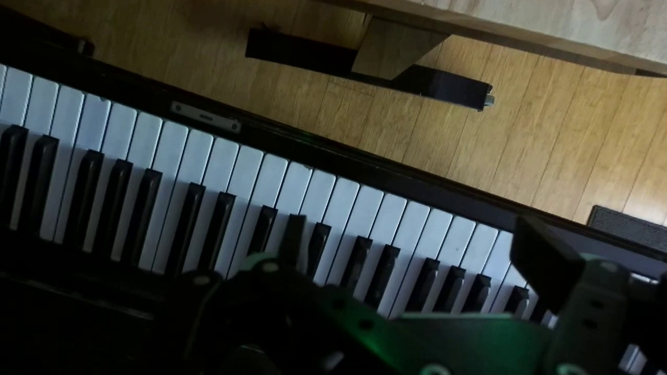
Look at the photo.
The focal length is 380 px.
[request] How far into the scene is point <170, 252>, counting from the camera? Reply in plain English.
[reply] I'd estimate 35.8 centimetres.
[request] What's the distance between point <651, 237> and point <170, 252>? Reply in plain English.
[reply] Somewhere around 148.0 centimetres.
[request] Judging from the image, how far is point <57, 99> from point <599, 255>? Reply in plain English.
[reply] The distance is about 51.4 centimetres.
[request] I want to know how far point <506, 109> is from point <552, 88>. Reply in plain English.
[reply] Roughly 15.2 centimetres.
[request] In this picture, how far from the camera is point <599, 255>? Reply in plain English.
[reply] Around 36.1 centimetres.
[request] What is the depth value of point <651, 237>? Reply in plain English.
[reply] Around 124.3 centimetres.
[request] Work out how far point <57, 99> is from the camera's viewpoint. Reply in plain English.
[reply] I'd say 33.7 centimetres.
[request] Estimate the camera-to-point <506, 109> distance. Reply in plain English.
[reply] The depth is 117.8 centimetres.
